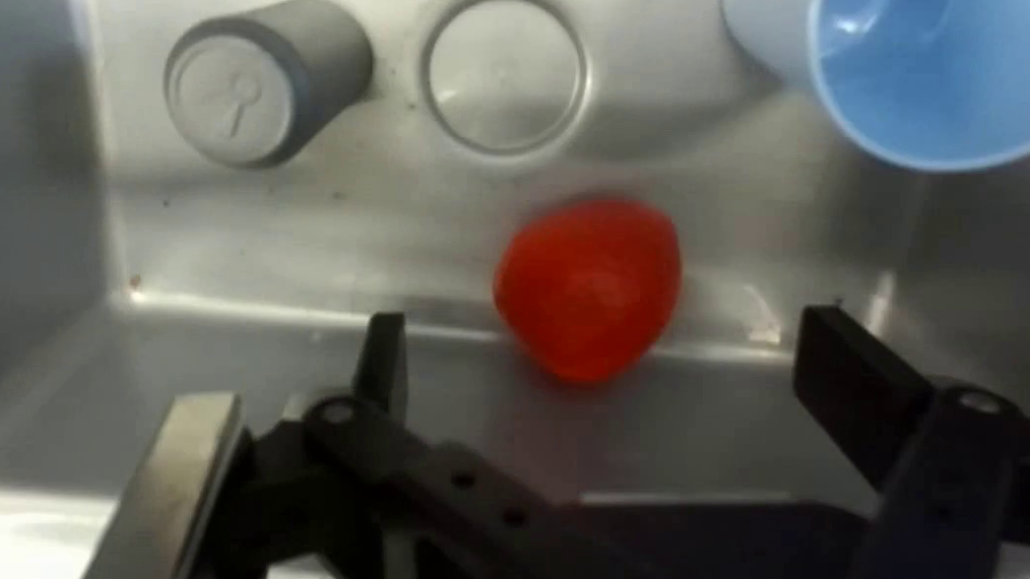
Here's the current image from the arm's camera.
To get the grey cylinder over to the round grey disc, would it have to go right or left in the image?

right

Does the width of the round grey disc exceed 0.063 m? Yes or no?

No

